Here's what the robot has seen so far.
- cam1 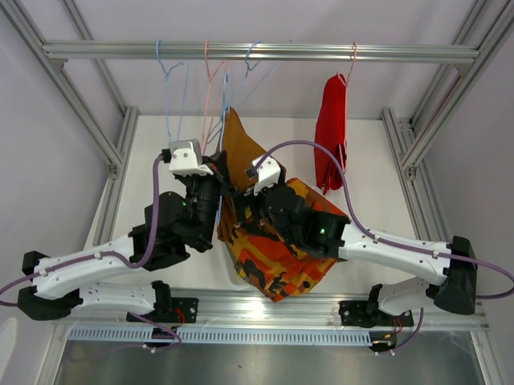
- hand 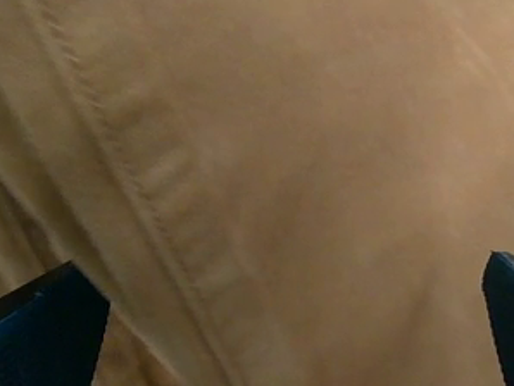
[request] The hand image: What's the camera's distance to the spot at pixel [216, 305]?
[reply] It's roughly 5.0 inches from the lens.
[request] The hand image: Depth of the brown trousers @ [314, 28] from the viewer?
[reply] Around 5.3 inches.
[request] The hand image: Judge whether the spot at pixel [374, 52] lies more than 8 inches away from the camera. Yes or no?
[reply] no
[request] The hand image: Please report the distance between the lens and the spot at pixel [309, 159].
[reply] Its depth is about 5.3 inches.
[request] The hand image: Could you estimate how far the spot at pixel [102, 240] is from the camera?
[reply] The depth is 4.5 inches.
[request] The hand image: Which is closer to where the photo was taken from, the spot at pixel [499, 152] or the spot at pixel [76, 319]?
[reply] The spot at pixel [76, 319].
